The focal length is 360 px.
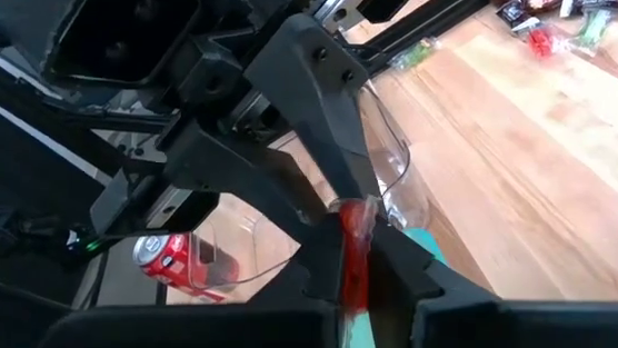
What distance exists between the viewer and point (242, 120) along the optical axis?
6.26 inches

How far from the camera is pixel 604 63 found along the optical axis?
376 mm

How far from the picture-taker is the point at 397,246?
8.1 cm

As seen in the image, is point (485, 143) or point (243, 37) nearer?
point (243, 37)

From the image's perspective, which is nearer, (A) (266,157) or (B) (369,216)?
(B) (369,216)

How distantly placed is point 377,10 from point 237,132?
0.086m

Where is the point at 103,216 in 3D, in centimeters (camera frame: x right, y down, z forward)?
(-9.2, 1.9, 16.5)

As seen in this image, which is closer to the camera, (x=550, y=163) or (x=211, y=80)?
(x=211, y=80)

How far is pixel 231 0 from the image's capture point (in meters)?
0.132

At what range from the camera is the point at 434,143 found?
1.442 ft

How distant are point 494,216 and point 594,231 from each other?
8.1cm

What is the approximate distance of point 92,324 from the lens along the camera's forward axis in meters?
0.036

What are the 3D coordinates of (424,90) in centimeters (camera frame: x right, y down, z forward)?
(16.4, -11.8, 50.2)

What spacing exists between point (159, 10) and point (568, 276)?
34.3 cm

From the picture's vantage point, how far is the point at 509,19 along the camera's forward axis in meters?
0.477

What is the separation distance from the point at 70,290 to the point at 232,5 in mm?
2670

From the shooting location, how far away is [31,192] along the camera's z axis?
2.117m

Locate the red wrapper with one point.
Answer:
(354,258)
